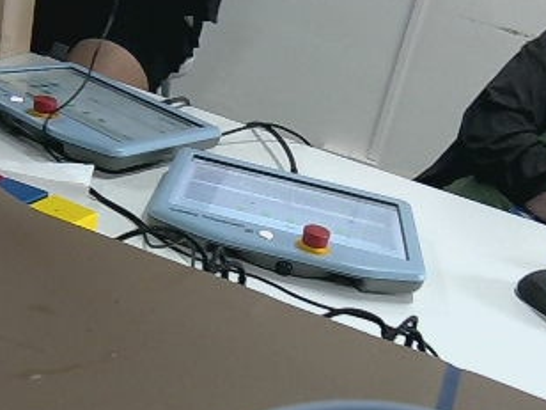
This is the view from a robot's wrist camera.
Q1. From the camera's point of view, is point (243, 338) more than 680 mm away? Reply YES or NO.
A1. NO

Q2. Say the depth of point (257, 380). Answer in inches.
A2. I'd estimate 18.8 in.

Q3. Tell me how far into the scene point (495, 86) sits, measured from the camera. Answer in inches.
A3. About 56.1 in.

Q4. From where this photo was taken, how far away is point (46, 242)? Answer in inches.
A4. 22.4 in from the camera.

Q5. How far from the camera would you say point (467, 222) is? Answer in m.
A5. Estimated at 1.117 m.

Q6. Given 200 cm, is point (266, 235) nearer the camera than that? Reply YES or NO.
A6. YES

